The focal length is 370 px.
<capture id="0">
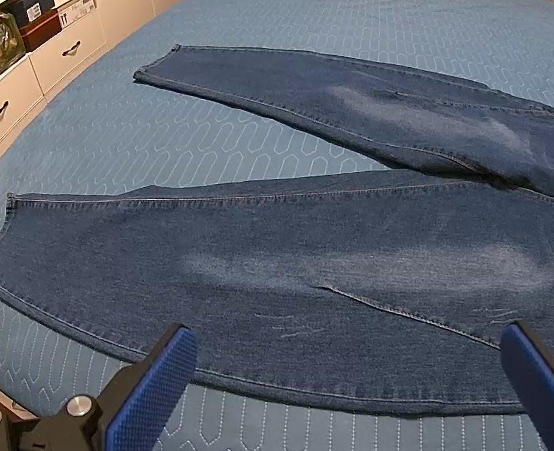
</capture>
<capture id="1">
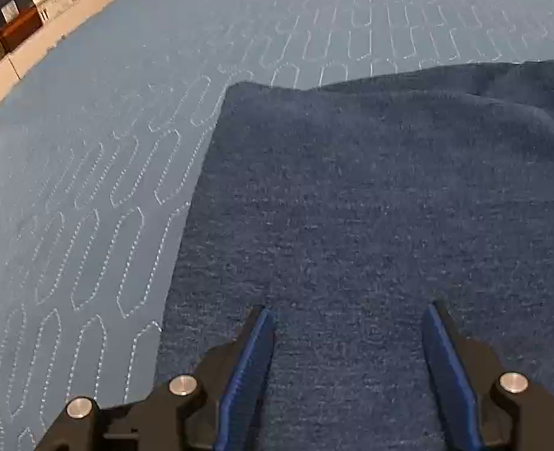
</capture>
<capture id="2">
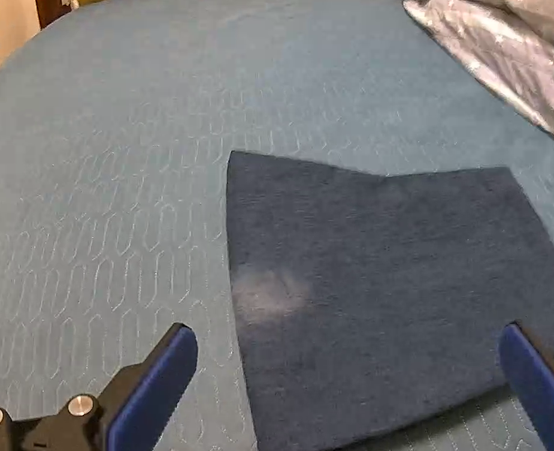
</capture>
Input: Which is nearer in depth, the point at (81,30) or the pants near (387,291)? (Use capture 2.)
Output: pants near (387,291)
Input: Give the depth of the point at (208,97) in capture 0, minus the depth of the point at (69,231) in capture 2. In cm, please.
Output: 21.2
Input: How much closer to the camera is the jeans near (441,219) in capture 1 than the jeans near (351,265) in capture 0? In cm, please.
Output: 20.4
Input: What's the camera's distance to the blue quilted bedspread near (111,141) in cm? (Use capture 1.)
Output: 22.9
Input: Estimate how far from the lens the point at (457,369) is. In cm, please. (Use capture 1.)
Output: 7.7
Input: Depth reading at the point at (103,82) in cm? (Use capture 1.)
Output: 30.3
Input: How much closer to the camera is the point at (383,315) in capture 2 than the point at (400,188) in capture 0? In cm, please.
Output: 10.9
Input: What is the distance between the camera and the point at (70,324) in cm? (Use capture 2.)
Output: 27.5
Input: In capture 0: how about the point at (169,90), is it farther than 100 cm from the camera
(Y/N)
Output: N
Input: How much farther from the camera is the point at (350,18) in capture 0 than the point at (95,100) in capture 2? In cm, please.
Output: 22.2
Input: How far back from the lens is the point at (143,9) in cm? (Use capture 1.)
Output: 46.2
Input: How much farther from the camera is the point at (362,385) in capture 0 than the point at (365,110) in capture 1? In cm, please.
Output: 8.2
